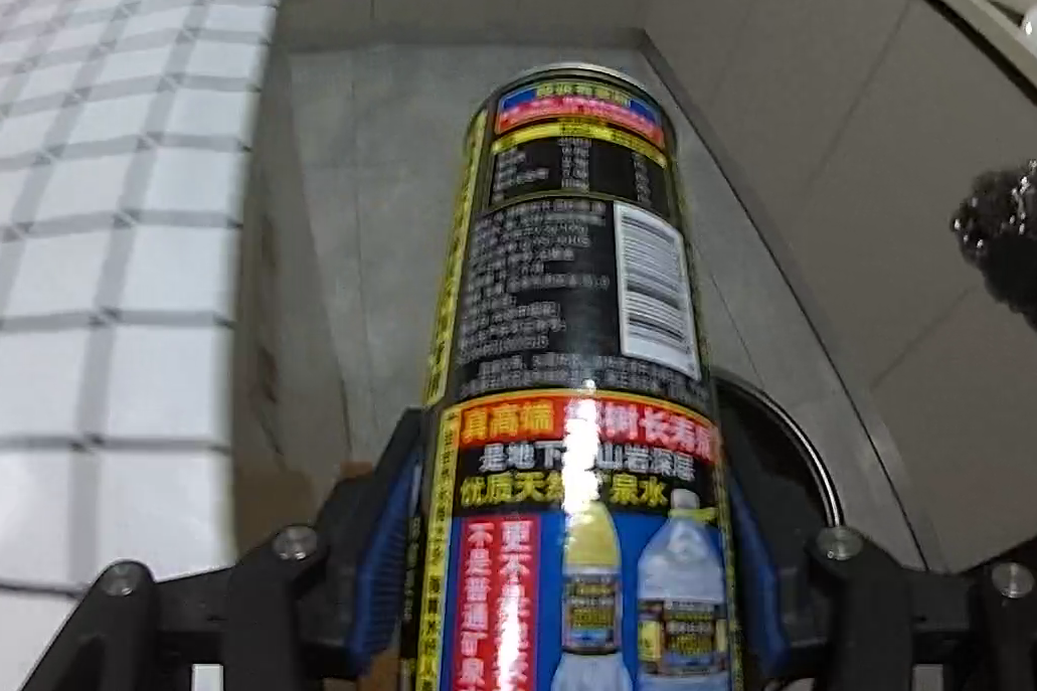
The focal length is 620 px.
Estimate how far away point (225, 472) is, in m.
0.126
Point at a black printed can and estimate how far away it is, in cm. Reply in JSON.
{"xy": [572, 575], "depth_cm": 7.1}
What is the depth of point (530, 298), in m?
0.097
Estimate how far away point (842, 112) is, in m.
1.144
